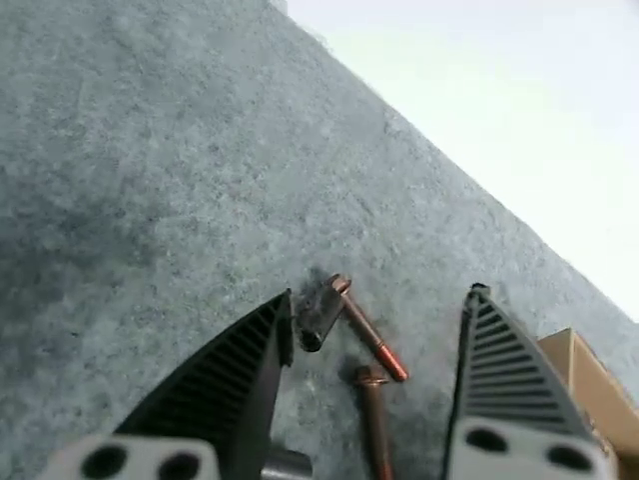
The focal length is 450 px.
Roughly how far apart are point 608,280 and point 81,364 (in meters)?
0.66

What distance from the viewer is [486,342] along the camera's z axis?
0.10 meters

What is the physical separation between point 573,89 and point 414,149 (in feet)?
0.52

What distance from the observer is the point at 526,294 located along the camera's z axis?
17.85 inches

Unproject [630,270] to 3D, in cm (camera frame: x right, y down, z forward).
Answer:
(41.1, 4.1, 59.6)

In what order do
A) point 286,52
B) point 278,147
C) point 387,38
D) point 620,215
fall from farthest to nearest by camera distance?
point 620,215 → point 387,38 → point 286,52 → point 278,147

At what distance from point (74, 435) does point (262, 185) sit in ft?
0.54

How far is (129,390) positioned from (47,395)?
1.06 inches

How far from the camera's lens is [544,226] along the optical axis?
0.56 m

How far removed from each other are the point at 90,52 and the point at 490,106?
36.5cm

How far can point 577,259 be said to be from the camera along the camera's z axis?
59.1 centimetres

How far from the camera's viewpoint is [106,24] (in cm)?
25.8

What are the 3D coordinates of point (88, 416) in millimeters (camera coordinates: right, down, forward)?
(-80, 61, 156)

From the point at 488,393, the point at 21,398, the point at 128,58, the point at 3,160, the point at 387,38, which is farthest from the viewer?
the point at 387,38

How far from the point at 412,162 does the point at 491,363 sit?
1.167 ft

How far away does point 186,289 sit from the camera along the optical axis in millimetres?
205

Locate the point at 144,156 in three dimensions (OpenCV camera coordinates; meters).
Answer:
(-0.088, -0.042, 0.228)

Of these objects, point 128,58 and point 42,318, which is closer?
point 42,318

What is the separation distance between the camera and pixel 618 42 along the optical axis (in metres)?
0.40

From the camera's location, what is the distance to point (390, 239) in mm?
339

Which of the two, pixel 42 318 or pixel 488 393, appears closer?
pixel 488 393

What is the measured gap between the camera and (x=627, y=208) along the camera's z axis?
0.52 m

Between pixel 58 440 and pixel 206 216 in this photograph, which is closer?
pixel 58 440
